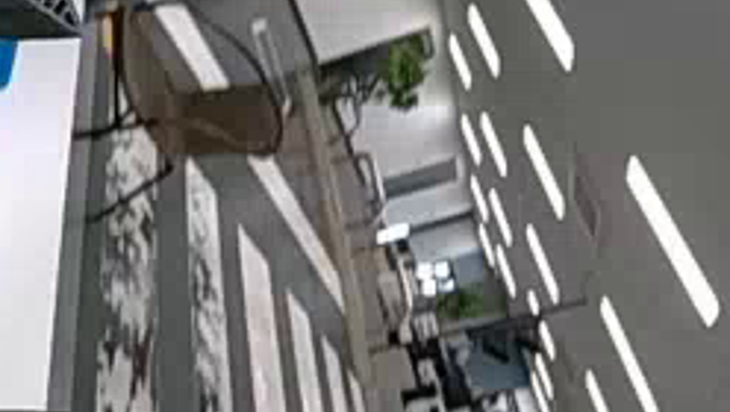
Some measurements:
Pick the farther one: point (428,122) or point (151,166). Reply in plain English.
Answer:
Point (428,122) is further.
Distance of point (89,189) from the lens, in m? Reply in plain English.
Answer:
Around 2.28 m.
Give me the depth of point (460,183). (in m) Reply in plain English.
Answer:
8.45 m.
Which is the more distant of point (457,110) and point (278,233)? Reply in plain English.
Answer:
Farther: point (457,110)
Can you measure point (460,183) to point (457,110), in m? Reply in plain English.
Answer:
Roughly 0.95 m.
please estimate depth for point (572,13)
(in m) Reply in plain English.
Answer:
Depth: 4.97 m.
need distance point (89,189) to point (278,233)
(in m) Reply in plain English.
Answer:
Roughly 2.70 m in a straight line.
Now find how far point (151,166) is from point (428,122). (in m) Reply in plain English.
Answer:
Approximately 5.87 m.
